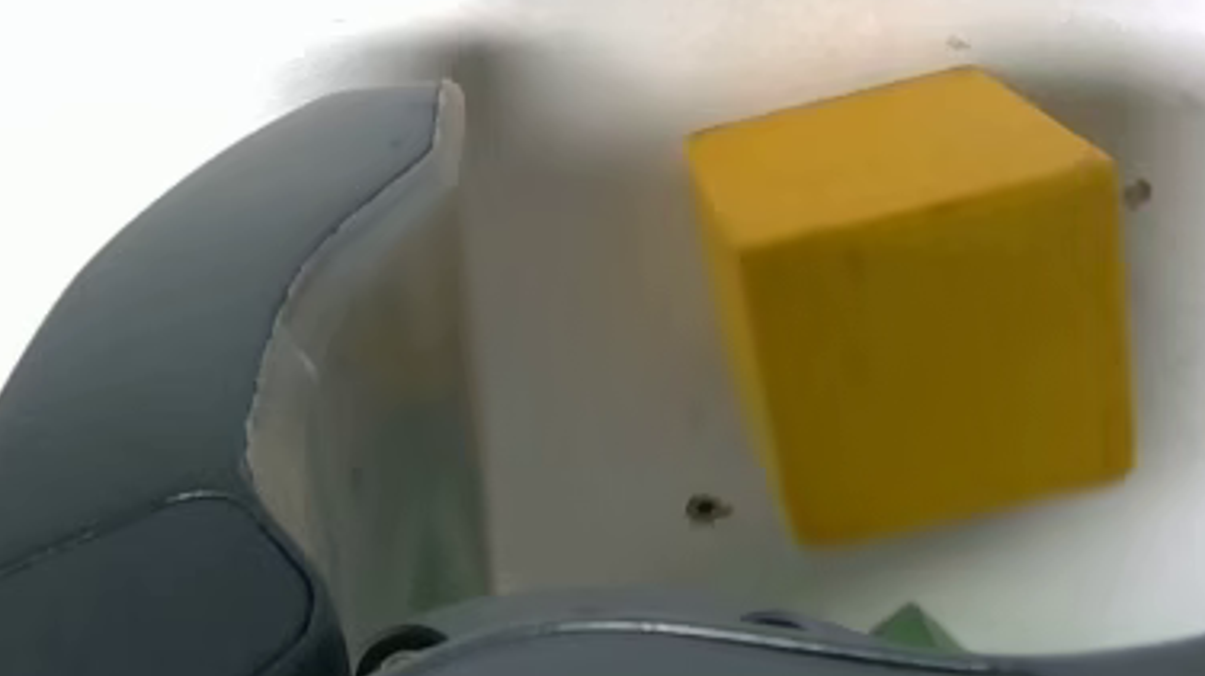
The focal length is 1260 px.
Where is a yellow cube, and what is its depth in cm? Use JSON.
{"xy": [914, 302], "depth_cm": 13.2}
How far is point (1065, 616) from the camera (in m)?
0.197
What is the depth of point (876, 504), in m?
0.140
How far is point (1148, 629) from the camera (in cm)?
19.8
